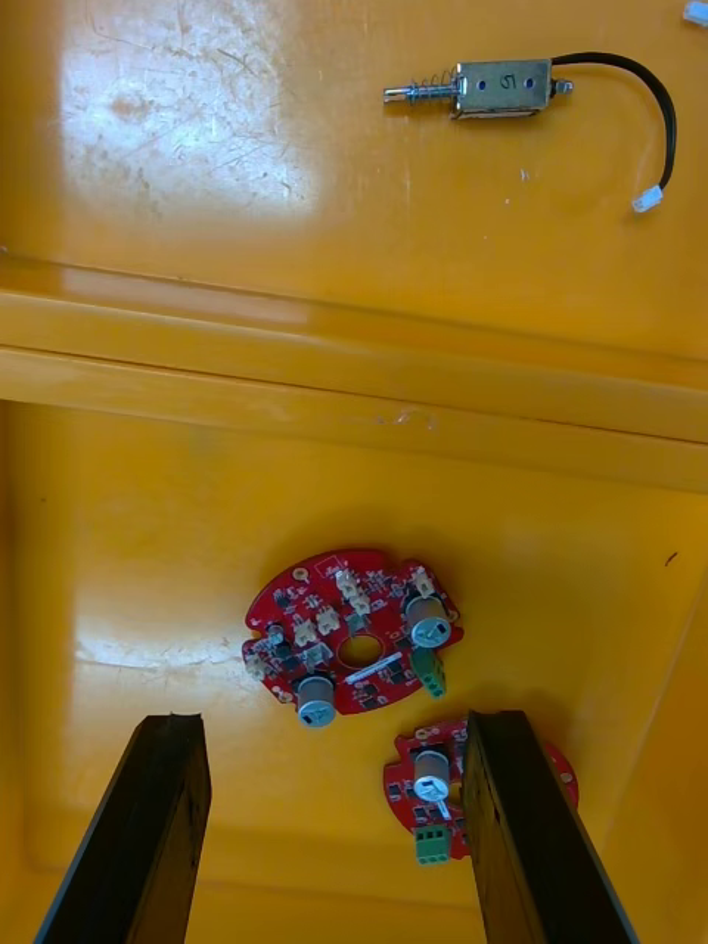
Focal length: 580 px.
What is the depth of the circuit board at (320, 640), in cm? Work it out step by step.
True size ≈ 9.2 cm
Edges: (245, 665), (448, 598)
Size in pixels = sqrt((448 - 245)^2 + (665 - 598)^2) = 214 px
Distance from the camera = focal length * true size / size in pixels = 580 * 9.2 / 214 = 24.9 cm
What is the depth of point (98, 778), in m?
0.287
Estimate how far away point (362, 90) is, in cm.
19.6
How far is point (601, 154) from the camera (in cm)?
20.2
